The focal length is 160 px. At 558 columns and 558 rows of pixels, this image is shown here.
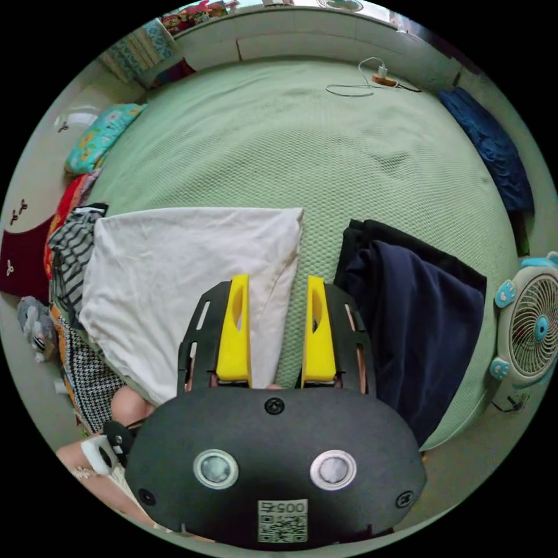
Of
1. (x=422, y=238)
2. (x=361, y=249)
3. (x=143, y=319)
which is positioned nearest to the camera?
(x=361, y=249)

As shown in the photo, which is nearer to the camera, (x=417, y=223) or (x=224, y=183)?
(x=417, y=223)

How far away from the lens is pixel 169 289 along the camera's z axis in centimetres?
22.1

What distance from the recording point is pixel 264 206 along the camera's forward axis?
0.708 feet

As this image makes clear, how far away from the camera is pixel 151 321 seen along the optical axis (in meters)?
0.22

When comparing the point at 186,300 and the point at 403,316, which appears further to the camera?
the point at 186,300

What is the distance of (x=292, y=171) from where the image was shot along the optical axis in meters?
0.22

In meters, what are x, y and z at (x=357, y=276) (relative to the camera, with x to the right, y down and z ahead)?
(0.075, -0.006, 0.148)

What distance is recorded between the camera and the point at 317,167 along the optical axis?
8.43 inches

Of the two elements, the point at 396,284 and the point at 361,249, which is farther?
the point at 361,249

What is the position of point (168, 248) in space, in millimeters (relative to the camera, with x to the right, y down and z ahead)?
(-185, -57, 227)

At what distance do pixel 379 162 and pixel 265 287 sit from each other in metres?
0.29

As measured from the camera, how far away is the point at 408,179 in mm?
194

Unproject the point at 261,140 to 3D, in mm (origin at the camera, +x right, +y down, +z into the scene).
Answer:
(-36, -262, 231)

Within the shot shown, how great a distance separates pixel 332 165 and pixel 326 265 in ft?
0.55

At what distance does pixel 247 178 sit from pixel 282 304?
203 millimetres

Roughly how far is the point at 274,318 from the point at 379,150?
34.5 cm

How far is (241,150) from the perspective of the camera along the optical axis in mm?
233

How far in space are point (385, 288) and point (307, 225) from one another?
0.14 meters

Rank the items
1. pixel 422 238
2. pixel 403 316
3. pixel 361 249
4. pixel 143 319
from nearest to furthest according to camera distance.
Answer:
pixel 403 316 → pixel 361 249 → pixel 422 238 → pixel 143 319

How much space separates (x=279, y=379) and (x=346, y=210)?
249mm

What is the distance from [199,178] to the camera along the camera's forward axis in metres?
0.23

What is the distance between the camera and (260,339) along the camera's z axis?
0.18 meters
